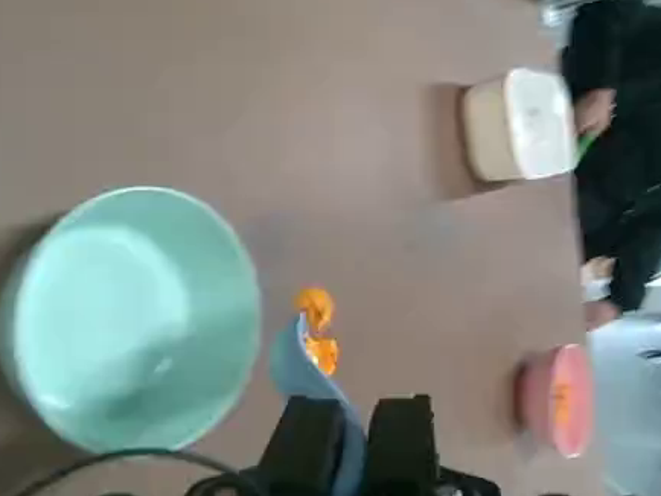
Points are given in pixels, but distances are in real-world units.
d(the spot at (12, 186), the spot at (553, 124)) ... 57.4 centimeters
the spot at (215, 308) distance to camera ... 32.8 centimeters
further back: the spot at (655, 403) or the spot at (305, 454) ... the spot at (655, 403)
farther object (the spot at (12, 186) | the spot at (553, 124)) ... the spot at (553, 124)
